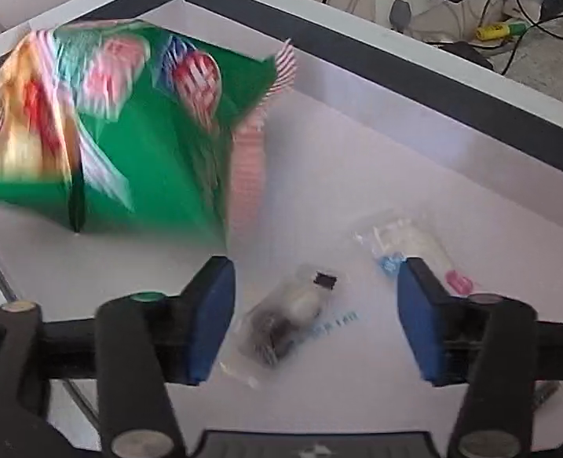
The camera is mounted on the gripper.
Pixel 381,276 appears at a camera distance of 202 mm.
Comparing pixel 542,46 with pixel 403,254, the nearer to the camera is pixel 403,254.
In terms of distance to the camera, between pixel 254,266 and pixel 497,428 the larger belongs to pixel 254,266.
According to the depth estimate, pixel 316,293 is 200 mm from the camera.
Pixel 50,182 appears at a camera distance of 193 mm.
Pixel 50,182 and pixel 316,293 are 99 mm apart.
